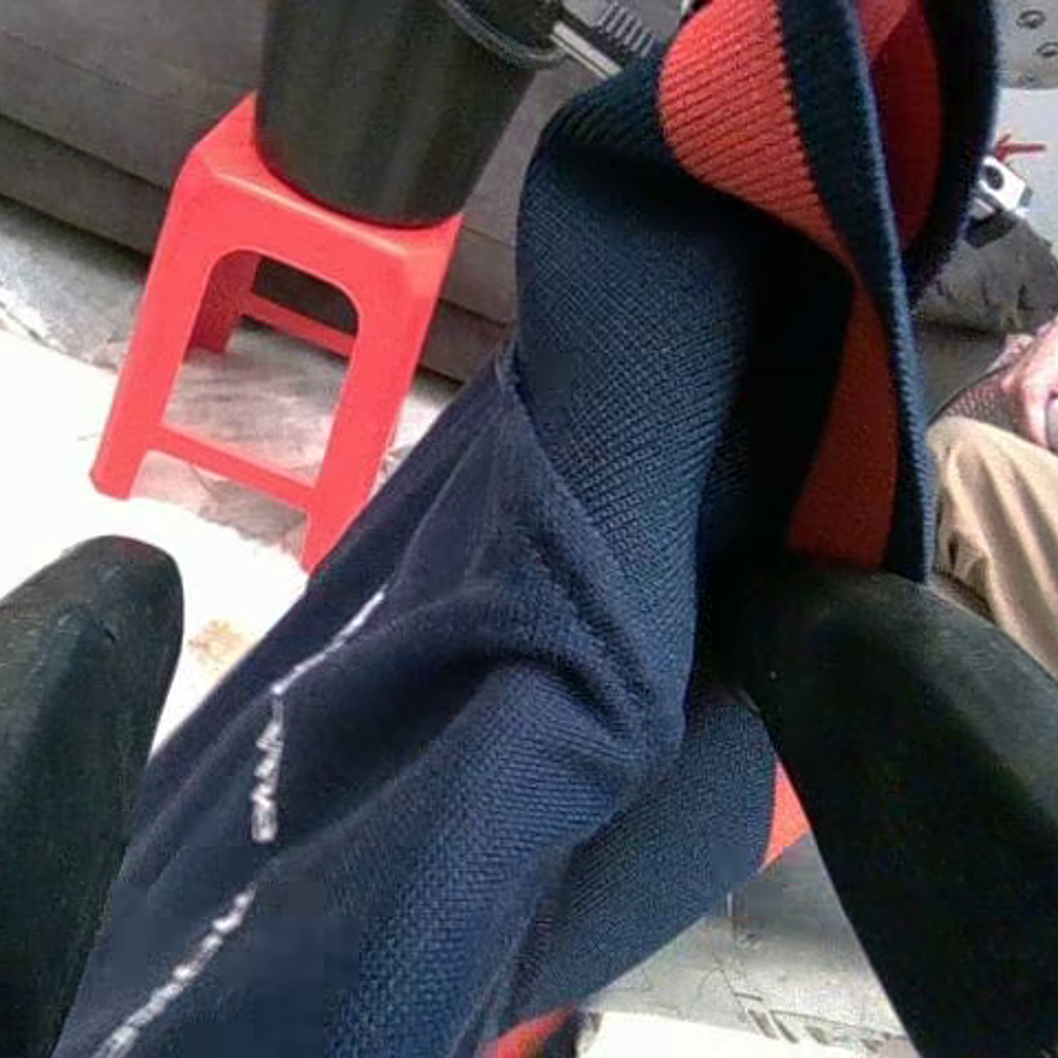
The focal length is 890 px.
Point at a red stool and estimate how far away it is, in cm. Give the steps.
Location: (234, 214)
Edges: (145, 288), (411, 376)
Size in the image = √((411 − 145)² + (376 − 288)²) = 280 px
Actual size ≈ 28.1 cm
Depth = focal length × actual size ÷ size in the image = 890 × 28.1 ÷ 280 = 89.3 cm
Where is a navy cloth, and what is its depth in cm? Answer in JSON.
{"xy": [474, 781], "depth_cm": 7.5}
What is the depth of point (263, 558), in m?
1.06
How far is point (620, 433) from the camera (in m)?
0.08
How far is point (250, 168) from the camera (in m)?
0.83
